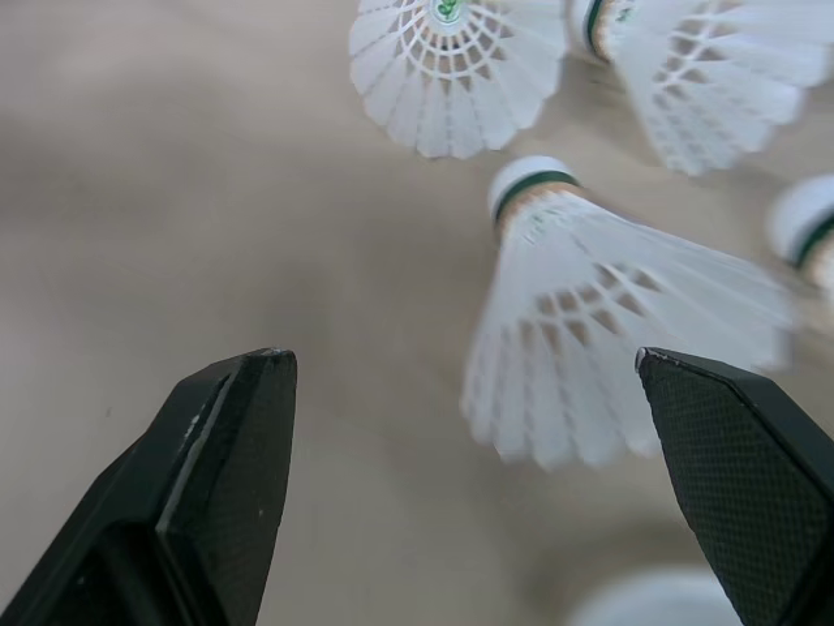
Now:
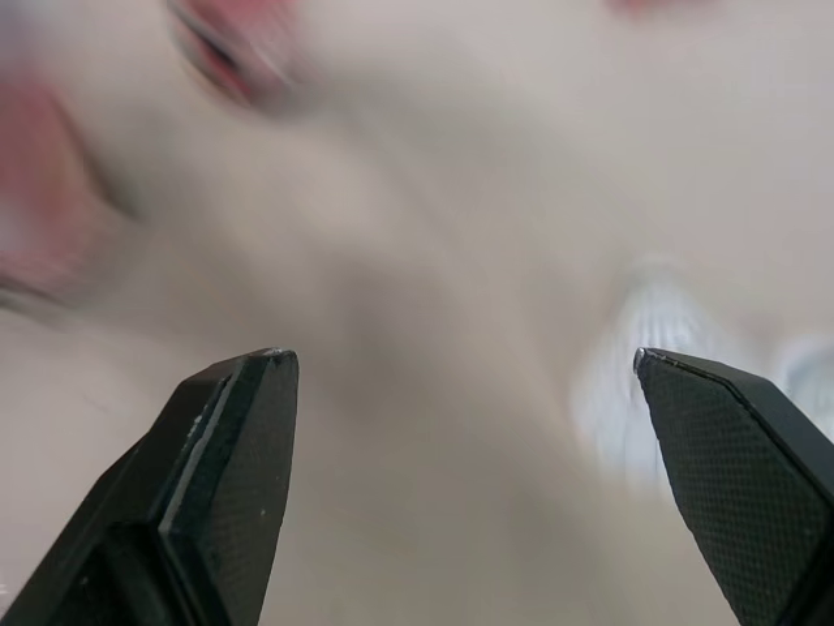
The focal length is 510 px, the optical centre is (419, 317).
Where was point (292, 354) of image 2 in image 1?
on the gripper
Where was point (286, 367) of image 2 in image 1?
on the gripper
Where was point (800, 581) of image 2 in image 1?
on the gripper
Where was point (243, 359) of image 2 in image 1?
on the gripper
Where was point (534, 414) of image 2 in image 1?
[344, 140]
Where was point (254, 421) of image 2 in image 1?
on the gripper
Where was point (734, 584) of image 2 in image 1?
on the gripper
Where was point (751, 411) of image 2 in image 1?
on the gripper
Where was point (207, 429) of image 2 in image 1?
on the gripper
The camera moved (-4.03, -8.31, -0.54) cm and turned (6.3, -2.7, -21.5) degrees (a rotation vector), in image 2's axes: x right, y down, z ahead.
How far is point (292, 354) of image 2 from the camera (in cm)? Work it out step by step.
Same point in image 1: it moves with the camera, so can't triangulate
Depth ≈ 9.8 cm
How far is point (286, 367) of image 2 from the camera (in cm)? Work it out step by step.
Same point in image 1: it moves with the camera, so can't triangulate
Depth ≈ 9.3 cm
